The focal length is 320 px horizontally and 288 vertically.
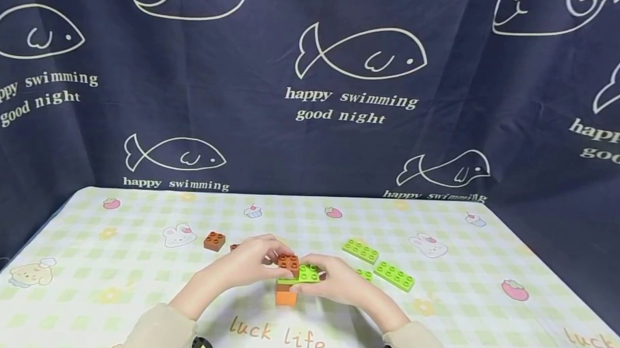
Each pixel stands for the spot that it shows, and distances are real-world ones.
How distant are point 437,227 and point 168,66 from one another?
682 mm

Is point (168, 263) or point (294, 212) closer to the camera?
point (168, 263)

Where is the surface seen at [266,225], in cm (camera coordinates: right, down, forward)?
(-9.5, 12.3, 70.7)

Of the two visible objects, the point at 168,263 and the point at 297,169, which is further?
the point at 297,169

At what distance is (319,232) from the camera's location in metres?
0.71

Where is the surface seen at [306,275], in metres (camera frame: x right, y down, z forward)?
(-0.007, 0.172, 0.517)

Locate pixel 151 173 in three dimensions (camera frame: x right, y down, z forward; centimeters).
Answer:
(-37.9, 0.1, 73.2)

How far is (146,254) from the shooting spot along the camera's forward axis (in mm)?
592

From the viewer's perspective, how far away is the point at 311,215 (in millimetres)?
754

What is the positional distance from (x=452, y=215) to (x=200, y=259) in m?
0.58

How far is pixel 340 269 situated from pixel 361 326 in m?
0.11

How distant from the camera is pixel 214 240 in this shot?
2.024 feet

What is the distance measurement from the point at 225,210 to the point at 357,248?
30.0 centimetres

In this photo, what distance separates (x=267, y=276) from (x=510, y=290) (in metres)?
0.45

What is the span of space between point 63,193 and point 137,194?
0.15m

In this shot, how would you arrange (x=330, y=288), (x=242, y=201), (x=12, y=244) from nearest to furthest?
(x=330, y=288) → (x=12, y=244) → (x=242, y=201)

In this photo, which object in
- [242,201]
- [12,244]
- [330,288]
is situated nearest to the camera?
[330,288]

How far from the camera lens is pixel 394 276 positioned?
61.6 cm

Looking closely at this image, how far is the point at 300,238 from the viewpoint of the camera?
68.1 centimetres

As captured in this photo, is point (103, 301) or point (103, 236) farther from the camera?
point (103, 236)

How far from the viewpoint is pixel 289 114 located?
0.65 meters

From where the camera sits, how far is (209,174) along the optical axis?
2.455ft

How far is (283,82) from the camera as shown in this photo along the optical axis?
23.76 inches
